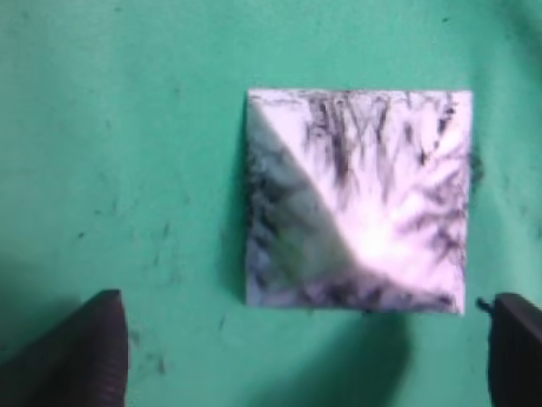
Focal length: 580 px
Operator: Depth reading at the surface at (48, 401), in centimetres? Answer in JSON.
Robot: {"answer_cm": 7.9}
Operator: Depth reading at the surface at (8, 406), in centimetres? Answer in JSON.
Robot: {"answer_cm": 8.0}
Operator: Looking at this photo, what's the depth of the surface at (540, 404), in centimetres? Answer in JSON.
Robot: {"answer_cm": 8.3}
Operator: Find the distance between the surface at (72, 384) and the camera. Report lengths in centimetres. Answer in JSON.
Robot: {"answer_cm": 8.4}
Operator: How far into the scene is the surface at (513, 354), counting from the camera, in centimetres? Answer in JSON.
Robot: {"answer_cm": 9.1}
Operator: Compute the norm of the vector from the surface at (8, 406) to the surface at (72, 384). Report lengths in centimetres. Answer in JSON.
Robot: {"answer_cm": 0.8}
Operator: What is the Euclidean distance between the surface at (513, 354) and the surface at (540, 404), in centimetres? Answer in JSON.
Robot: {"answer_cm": 1.0}
